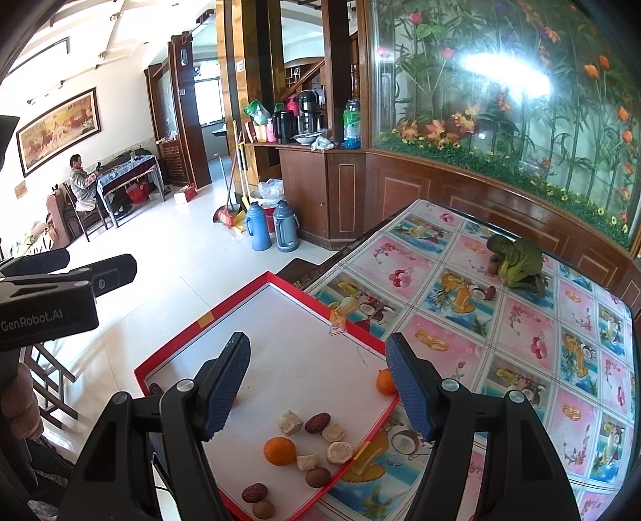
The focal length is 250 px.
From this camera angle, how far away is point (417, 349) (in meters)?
0.311

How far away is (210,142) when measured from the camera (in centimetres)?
384.3

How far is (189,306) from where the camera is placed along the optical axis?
1396 mm

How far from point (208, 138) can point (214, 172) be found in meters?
0.971

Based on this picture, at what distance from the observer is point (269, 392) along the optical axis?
0.264 meters

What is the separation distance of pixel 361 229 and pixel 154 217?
2.534m

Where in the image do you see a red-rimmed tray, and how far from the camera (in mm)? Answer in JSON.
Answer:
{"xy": [224, 316], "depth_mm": 344}

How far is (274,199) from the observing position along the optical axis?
178.1 centimetres

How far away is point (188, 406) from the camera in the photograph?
6.5 centimetres

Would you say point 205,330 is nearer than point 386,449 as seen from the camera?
No

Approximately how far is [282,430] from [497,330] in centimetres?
34.8

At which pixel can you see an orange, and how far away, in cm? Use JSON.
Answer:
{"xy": [280, 451], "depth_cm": 19.1}

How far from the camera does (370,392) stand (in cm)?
26.5

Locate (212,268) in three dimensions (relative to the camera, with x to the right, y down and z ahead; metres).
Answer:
(-0.765, -0.017, 1.682)

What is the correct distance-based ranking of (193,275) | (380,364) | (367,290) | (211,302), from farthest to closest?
(193,275) → (211,302) → (367,290) → (380,364)

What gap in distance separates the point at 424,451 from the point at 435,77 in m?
1.472

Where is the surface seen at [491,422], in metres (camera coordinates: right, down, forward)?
(0.061, 0.053, 0.058)

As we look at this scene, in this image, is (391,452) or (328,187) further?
(328,187)

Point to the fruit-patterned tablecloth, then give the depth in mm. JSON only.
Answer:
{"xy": [460, 332], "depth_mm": 322}

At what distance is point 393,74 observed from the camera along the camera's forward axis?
101.0cm

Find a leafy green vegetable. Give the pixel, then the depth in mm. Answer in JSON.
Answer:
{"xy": [517, 261], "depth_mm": 355}
